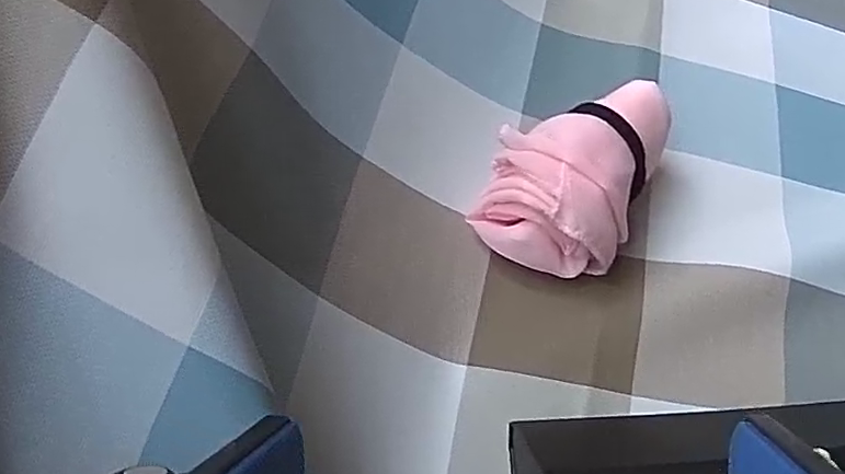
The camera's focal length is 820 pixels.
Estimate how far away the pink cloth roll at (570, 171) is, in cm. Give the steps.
True span ≈ 7.2 cm
Edge pixels: (529, 269), (602, 98)
Apparent span = sqrt((602 - 529)^2 + (269 - 98)^2) = 186 px
Depth = focal length * true span / apparent span = 820 * 7.2 / 186 = 31.7 cm
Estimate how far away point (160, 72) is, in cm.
22.9
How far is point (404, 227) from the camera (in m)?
0.306
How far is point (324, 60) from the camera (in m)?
0.303
